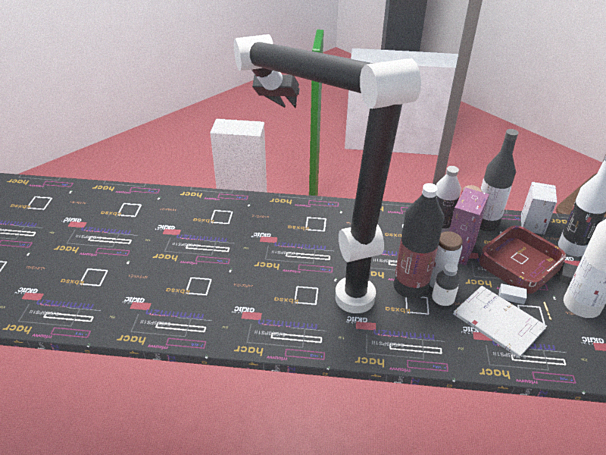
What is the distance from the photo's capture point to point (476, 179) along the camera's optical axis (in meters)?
3.39

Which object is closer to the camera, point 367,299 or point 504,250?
point 367,299

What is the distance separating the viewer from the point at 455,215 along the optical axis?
141.6 cm

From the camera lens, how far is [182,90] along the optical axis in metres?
3.92

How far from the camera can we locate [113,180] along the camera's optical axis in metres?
3.35

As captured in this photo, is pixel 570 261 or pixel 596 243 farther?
pixel 570 261

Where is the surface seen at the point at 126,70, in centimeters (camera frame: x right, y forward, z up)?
(-110.5, 355.2, 98.2)

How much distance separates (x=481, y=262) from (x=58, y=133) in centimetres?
283.8

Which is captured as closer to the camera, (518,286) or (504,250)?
(518,286)

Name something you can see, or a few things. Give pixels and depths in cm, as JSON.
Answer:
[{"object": "bottle", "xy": [419, 244], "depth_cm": 128.7}]

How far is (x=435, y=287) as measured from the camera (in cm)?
135.7

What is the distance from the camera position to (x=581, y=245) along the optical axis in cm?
149.9

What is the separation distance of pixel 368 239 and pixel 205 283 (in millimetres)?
456

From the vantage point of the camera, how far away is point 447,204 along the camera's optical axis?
60.06 inches

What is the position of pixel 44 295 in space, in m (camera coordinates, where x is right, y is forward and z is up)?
(-0.640, 1.400, -0.168)

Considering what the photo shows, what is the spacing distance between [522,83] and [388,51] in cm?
100.4

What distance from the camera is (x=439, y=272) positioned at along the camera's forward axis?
1.35m

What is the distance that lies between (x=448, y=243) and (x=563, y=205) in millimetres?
1397
